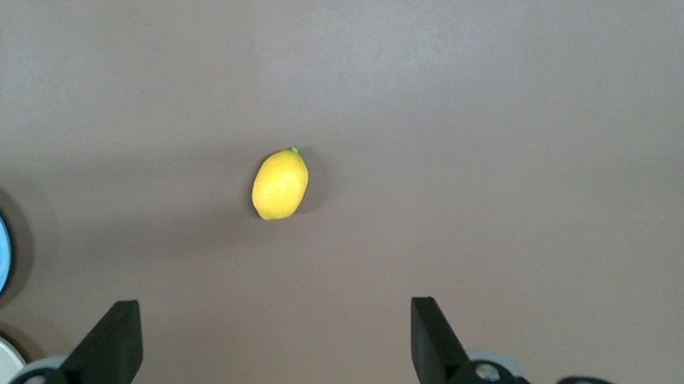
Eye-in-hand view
Based on the photo, the length of the lemon at [279, 186] is estimated at 9.0 centimeters.
The lemon at [279, 186] is roughly 5.8 centimeters across.
